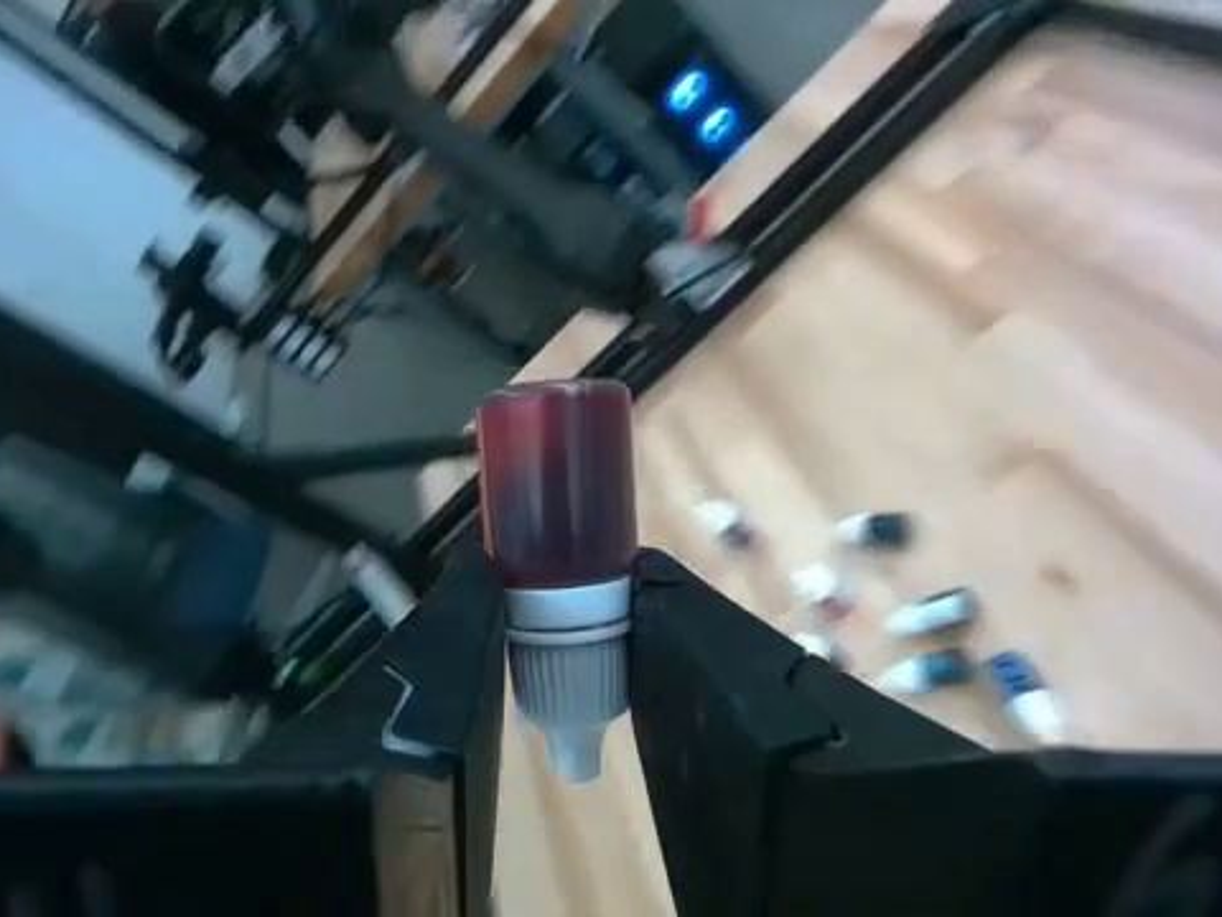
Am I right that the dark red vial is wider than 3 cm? no
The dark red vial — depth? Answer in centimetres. 9.5 cm
